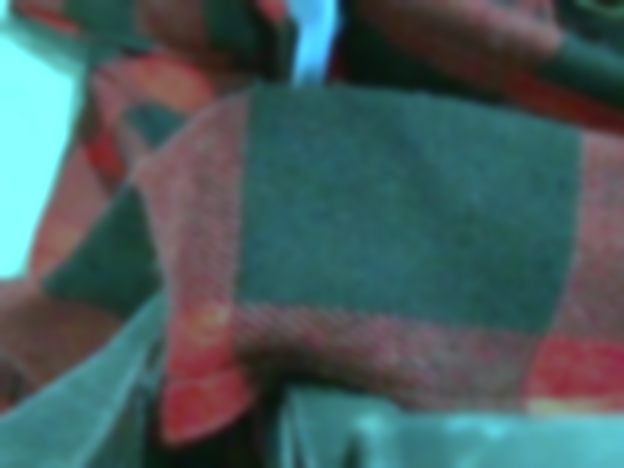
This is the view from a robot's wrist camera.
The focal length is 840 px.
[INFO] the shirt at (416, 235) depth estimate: 97mm
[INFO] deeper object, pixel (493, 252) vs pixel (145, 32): pixel (145, 32)
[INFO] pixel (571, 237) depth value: 100mm
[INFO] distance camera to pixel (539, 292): 100mm
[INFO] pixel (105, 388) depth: 96mm
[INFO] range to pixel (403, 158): 98mm
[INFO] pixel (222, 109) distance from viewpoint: 101mm
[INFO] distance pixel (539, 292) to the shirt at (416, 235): 16mm
